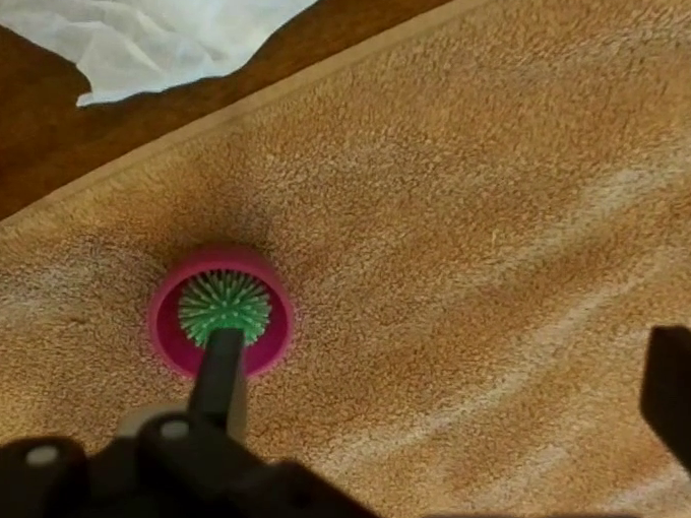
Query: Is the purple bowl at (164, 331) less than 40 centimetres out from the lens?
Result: yes
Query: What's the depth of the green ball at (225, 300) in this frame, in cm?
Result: roughly 30.0 centimetres
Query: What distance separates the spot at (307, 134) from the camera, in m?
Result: roughly 0.300 metres
